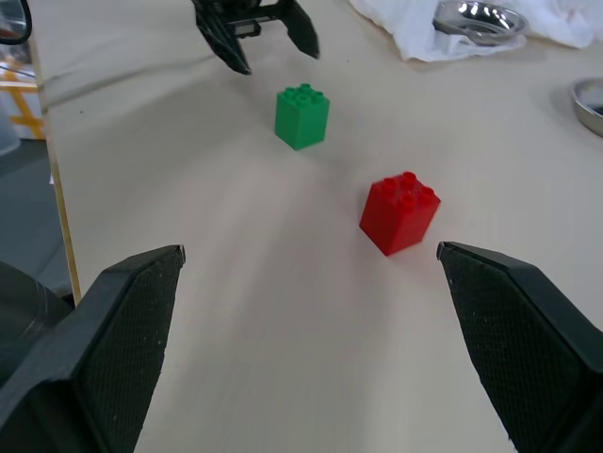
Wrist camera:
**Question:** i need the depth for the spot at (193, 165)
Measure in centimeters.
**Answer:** The range from the camera to the spot at (193, 165) is 28.4 centimetres.

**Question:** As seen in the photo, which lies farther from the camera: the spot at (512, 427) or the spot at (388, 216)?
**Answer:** Between the spot at (512, 427) and the spot at (388, 216), the greater distance from the camera belongs to the spot at (388, 216).

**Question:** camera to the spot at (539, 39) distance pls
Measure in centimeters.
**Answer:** The distance from the camera to the spot at (539, 39) is 57.9 centimetres.

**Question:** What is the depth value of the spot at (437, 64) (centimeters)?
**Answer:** The spot at (437, 64) has a depth from the camera of 46.8 centimetres.

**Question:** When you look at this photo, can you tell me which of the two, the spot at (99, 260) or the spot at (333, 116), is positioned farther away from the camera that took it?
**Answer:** Of the spot at (99, 260) and the spot at (333, 116), the one farther from the camera is the spot at (333, 116).

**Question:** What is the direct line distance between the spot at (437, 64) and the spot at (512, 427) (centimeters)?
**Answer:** Between the spot at (437, 64) and the spot at (512, 427), the distance is 48.6 centimetres.

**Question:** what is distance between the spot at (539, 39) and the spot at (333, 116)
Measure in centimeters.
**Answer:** Taking depth into account, the spot at (539, 39) and the spot at (333, 116) are 45.6 centimetres apart.

